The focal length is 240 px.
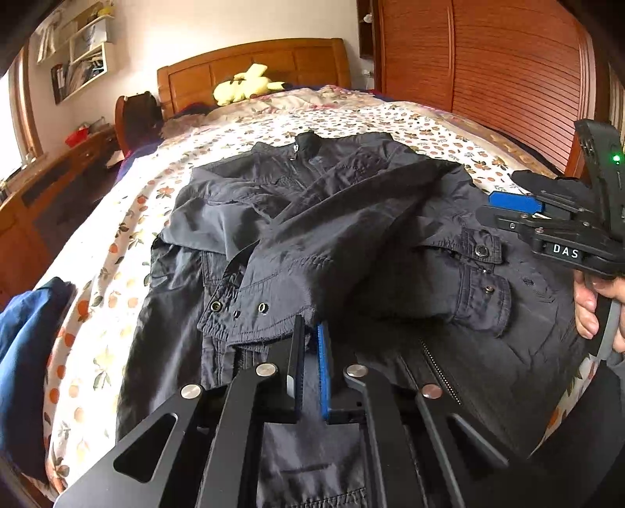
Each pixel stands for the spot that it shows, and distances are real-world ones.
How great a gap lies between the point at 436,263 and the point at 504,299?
0.258 ft

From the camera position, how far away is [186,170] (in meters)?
0.544

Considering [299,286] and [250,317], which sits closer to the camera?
[299,286]

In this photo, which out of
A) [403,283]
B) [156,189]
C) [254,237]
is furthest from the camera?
[156,189]

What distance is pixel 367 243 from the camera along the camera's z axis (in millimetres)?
206

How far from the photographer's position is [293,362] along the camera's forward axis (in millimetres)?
85

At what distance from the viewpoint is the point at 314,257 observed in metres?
0.175

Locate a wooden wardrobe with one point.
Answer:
[488, 67]

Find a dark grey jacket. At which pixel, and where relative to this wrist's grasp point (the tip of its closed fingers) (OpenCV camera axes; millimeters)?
(371,219), offset (60, -78, 101)

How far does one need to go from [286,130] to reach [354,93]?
97.8cm

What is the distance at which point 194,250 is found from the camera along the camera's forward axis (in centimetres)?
28.7

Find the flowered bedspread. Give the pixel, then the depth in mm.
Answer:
[129, 219], 368 mm

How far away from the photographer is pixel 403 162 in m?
0.424

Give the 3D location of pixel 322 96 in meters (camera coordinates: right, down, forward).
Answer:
(0.077, -1.104, 1.316)

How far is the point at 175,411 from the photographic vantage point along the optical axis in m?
0.052

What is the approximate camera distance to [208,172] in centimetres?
43.4

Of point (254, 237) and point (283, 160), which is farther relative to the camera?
point (283, 160)

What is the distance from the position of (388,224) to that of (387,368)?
0.468ft

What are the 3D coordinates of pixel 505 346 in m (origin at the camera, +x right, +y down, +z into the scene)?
(0.161, 0.069, 0.141)

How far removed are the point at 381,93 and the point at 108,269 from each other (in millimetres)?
1744
